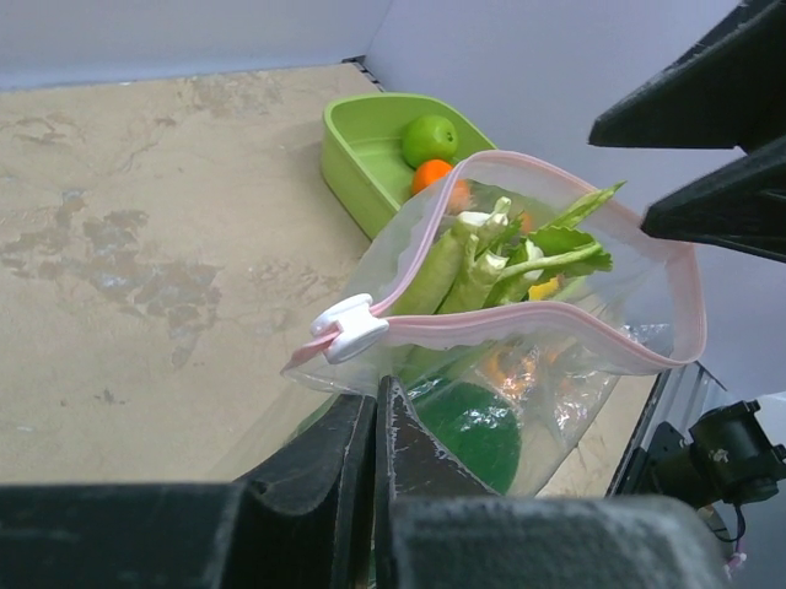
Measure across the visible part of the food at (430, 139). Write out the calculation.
Real span ~ 7.7 cm
Edges: (402, 146), (456, 133)
Span in pixels = sqrt((456 - 402)**2 + (146 - 133)**2) = 56 px
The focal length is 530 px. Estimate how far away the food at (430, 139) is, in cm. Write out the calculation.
Distance = focal length * real span / span in pixels = 530 * 7.7 / 56 = 72.9 cm
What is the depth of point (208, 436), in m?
0.405
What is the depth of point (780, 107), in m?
0.227
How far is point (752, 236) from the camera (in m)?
0.194
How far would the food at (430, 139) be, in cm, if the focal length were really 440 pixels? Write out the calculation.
Distance = focal length * real span / span in pixels = 440 * 7.7 / 56 = 60.5 cm
